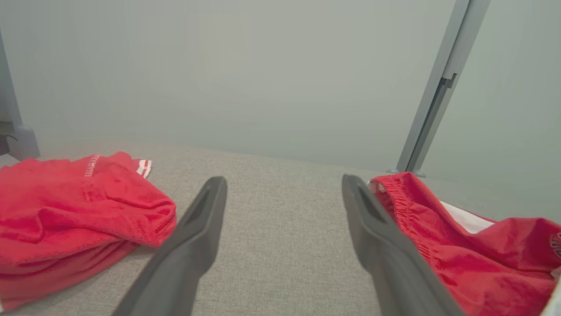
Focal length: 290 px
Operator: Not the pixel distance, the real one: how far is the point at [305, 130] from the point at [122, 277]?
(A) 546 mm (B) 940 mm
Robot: A
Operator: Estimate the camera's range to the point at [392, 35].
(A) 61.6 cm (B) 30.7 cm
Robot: A
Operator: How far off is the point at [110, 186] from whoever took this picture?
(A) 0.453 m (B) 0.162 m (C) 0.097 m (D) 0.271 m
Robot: D
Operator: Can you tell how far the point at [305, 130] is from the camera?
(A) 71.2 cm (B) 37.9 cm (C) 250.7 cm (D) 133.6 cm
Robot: A
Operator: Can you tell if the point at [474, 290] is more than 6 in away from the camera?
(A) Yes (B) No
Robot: A
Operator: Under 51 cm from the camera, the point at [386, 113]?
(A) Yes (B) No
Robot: B
